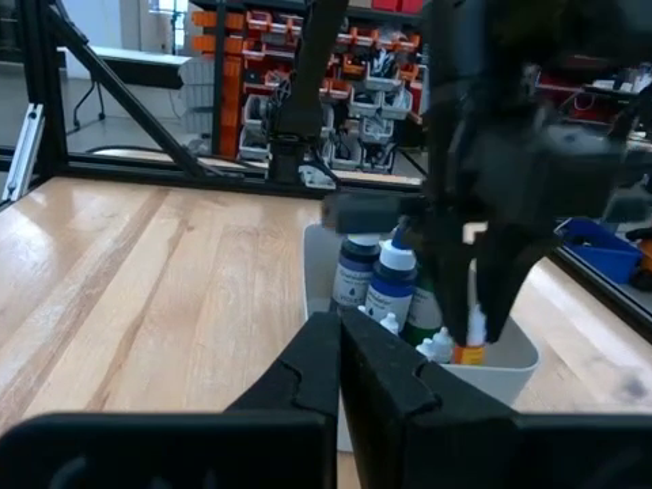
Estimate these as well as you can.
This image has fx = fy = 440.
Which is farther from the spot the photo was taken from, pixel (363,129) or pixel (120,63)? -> pixel (120,63)
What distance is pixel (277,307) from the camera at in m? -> 0.42
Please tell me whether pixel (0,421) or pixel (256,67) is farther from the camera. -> pixel (256,67)
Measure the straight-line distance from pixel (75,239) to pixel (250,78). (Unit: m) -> 2.14
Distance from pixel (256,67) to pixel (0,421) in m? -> 2.40
